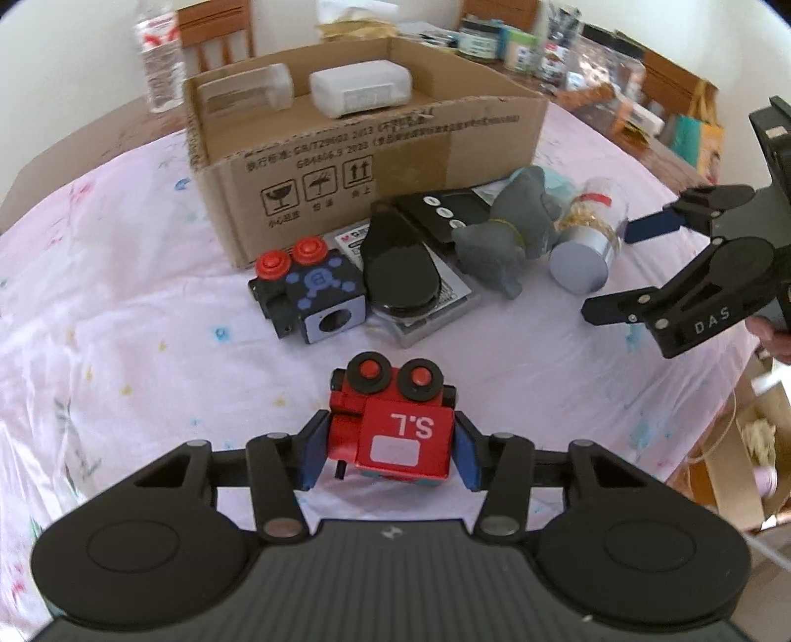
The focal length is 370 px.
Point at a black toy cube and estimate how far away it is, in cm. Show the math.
Location: (311, 288)
Edges: (261, 309), (359, 270)
Size in pixels = sqrt((359 - 261)**2 + (309 - 270)**2) = 105 px
True size ~ 5.2 cm
Distance from the camera = focal length * true size / size in pixels = 370 * 5.2 / 105 = 18.3 cm
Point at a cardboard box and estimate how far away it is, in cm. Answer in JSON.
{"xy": [281, 177], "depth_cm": 17.6}
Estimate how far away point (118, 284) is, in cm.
20.1
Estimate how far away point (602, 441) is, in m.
0.16
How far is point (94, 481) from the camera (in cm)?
13.2
